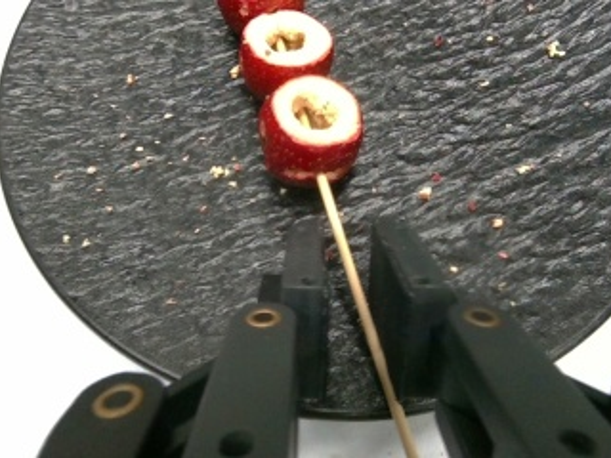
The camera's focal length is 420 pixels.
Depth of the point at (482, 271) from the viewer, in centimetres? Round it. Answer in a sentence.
The z-distance from the camera to the point at (482, 271) is 11 cm.

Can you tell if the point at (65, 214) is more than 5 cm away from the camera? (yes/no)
yes

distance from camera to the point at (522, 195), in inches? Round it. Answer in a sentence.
Seen from the camera, the point at (522, 195) lies at a depth of 5 in.

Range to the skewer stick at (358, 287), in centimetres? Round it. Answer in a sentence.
The estimated depth of the skewer stick at (358, 287) from the camera is 9 cm.

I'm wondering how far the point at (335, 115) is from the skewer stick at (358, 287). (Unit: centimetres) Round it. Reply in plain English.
Straight-line distance, the skewer stick at (358, 287) to the point at (335, 115): 5 cm.

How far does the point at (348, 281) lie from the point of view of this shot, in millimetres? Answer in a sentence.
The depth of the point at (348, 281) is 90 mm.

